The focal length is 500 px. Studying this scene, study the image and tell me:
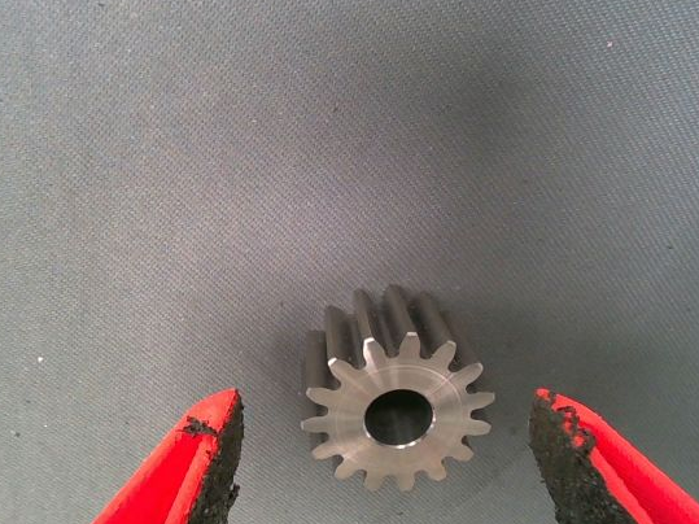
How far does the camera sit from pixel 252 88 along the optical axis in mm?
104

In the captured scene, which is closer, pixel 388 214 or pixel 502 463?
pixel 388 214

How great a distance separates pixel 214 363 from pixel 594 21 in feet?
0.385

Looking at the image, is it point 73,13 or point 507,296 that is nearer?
point 73,13

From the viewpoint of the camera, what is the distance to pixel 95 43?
0.325 ft

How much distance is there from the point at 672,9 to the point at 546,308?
71mm

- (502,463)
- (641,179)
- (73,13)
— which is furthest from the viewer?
(502,463)

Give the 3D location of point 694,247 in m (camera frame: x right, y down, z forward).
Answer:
(0.087, -0.004, 0.125)

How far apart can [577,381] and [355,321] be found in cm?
6.7

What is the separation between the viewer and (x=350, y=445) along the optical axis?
10.5cm

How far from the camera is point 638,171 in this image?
117mm

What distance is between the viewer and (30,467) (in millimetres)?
132

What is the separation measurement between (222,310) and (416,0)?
8.1 centimetres

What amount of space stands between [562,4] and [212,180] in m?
0.083

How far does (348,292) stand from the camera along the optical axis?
0.400ft

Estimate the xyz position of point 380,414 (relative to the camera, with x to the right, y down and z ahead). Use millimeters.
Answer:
(7, 34, 111)

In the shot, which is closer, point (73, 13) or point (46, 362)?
point (73, 13)

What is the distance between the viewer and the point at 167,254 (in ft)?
0.378

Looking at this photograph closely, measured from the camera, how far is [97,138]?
0.105 m

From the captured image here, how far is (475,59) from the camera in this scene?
0.348ft

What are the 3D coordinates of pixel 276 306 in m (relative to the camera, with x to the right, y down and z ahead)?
(-0.018, 0.011, 0.122)

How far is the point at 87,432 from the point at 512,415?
116 mm

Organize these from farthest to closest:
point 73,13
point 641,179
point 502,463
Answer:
point 502,463
point 641,179
point 73,13
